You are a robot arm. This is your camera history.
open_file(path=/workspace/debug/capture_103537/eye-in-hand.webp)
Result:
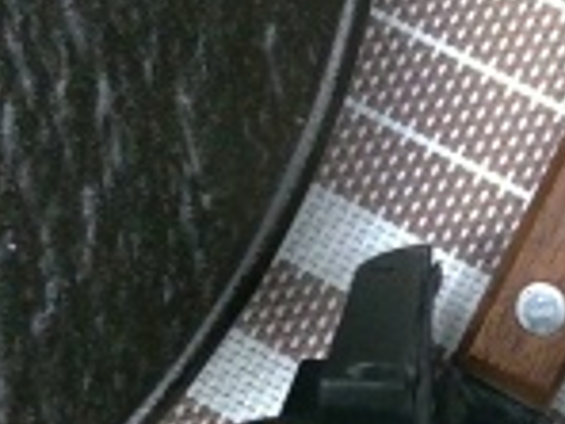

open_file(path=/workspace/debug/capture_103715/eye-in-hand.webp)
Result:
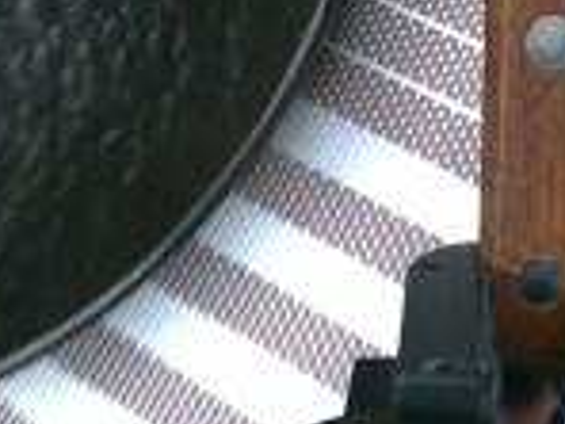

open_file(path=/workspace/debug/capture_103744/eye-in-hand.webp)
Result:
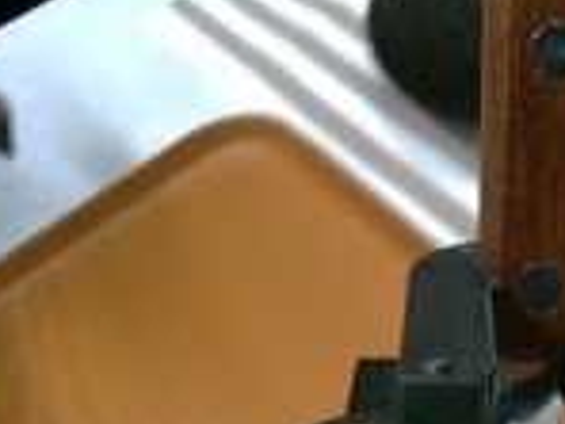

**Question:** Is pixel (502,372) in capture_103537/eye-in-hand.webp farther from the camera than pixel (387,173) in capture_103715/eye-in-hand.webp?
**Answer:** No

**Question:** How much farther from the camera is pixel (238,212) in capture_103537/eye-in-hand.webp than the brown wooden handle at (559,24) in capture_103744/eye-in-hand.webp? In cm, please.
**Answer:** 2.5cm

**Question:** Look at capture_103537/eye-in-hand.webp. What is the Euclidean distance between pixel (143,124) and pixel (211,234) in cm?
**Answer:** 1.9cm

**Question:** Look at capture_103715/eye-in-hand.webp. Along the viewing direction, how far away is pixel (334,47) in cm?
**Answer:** 16.8cm

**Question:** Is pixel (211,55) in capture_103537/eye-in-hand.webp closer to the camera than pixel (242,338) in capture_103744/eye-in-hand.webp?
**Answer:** Yes

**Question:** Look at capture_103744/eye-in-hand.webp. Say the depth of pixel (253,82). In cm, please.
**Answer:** 39.3cm

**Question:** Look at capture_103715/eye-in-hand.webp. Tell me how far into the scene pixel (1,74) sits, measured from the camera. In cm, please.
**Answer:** 17.9cm

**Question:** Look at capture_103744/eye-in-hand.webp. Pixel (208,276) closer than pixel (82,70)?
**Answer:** Yes

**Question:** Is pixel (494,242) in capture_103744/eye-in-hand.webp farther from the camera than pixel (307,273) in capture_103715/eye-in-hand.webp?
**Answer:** No

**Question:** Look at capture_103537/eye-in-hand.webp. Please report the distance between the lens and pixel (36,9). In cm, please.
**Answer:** 11.8cm

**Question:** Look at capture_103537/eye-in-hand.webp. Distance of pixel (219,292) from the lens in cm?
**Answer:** 9.6cm

